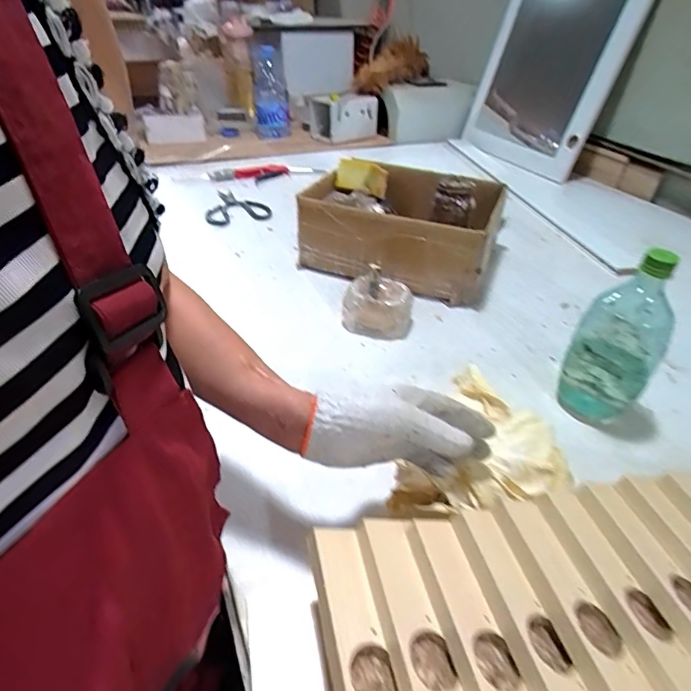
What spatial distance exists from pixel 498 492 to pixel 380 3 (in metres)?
2.57

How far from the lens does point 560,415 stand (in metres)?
0.57

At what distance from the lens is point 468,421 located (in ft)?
1.29

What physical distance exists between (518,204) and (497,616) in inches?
40.65

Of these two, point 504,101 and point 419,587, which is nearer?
point 419,587

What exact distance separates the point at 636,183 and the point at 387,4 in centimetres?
157.3

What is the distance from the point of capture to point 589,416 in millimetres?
566

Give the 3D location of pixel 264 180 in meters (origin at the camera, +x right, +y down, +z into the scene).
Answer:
(-0.209, -0.425, 1.186)

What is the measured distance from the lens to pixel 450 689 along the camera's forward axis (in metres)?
0.28

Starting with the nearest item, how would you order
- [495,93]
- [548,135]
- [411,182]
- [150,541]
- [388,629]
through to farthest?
[150,541] < [388,629] < [411,182] < [548,135] < [495,93]

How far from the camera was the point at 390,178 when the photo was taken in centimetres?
92.3

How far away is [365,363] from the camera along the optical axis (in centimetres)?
61.2

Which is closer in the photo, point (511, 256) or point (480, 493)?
point (480, 493)

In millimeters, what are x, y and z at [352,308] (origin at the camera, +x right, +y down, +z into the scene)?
(10, -54, 668)

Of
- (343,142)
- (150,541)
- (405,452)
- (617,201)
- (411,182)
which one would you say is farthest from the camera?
(343,142)

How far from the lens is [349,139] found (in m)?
1.53

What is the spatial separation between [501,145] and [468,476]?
1.36 metres

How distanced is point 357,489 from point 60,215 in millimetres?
382

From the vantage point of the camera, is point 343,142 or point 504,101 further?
point 504,101

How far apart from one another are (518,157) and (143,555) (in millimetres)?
1566

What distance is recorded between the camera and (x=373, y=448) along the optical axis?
1.167 ft

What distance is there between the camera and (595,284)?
0.82 metres

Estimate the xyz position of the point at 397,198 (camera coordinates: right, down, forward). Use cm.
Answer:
(10.5, -29.6, 92.6)
